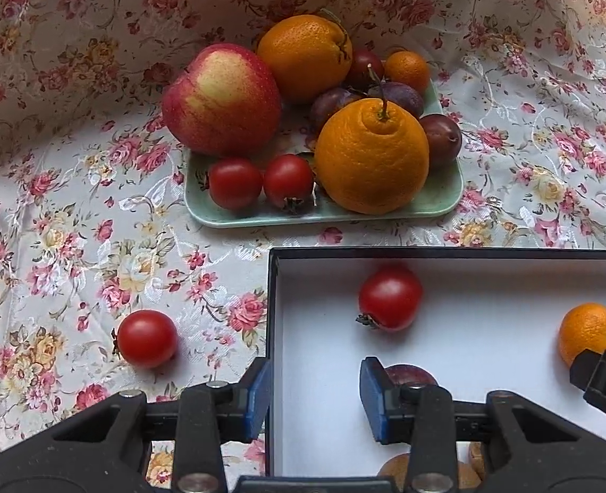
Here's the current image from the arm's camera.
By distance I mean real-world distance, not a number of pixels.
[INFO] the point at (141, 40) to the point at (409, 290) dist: 27 centimeters
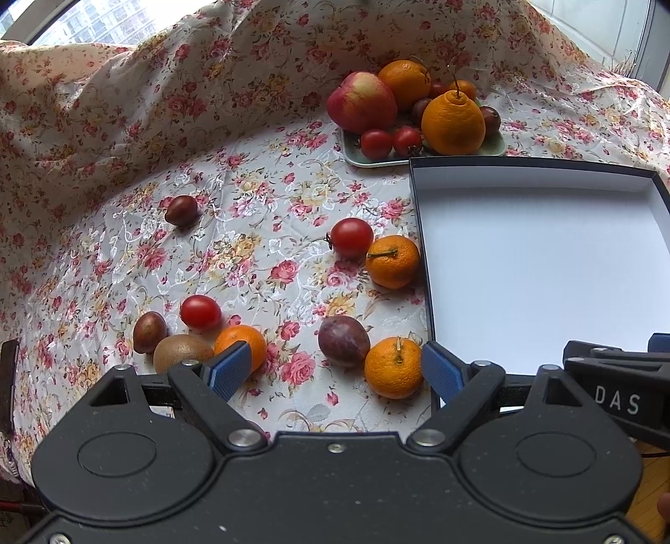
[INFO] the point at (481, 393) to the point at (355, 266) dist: 20 centimeters
